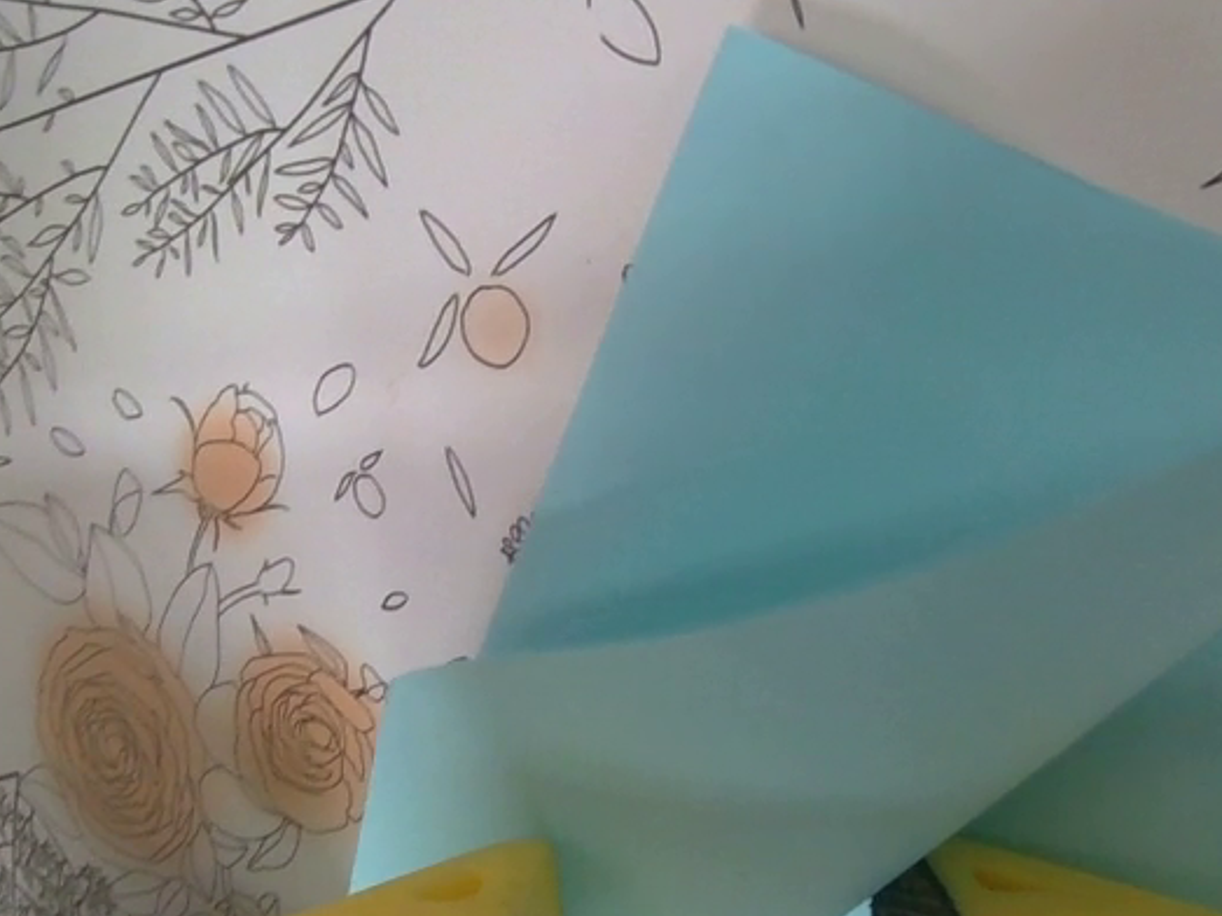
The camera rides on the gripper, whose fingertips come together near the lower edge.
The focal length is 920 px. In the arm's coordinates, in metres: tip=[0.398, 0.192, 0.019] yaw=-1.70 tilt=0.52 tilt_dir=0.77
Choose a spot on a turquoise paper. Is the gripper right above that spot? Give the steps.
Turquoise paper: at (949, 435)
Spot straight below the gripper: (741, 864)
Gap right in the picture ≈ 0.020 m
Gap up in the picture ≈ 0.045 m
Picture right, in the arm's axes = (cos(yaw), sin(yaw)) = (cos(-1.70), sin(-1.70)) = (-0.129, -0.992)
Picture up, in the arm's axes = (-sin(yaw), cos(yaw)) = (0.992, -0.129)
Move = gap right * picture right + gap up * picture up = 0.020 * (-0.129, -0.992) + 0.045 * (0.992, -0.129) = (0.042, -0.026) m
Target = tip + move = (0.398, 0.192) + (0.042, -0.026) = (0.440, 0.166) m
Length of the move = sqrt(0.042^2 + (-0.026)^2) = 0.049 m
Lined up (within 0.02 m)? 0.049 >= 0.02, so no
